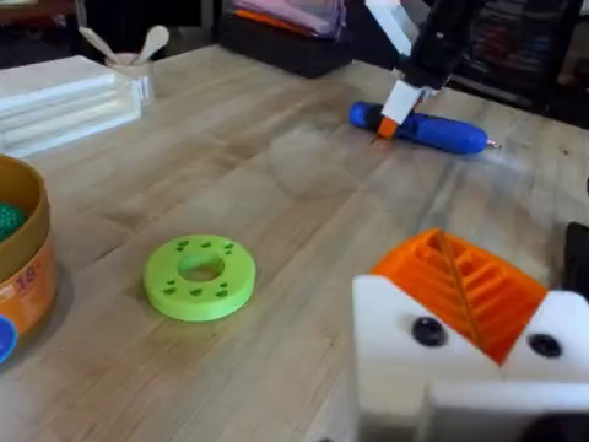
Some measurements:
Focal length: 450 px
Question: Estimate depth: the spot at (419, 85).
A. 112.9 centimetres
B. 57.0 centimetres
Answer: B. 57.0 centimetres

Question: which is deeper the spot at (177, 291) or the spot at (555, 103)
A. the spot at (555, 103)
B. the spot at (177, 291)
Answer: A. the spot at (555, 103)

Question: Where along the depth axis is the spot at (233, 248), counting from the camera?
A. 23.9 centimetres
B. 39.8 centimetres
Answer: B. 39.8 centimetres

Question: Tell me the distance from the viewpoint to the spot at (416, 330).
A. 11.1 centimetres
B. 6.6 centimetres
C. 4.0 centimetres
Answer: A. 11.1 centimetres

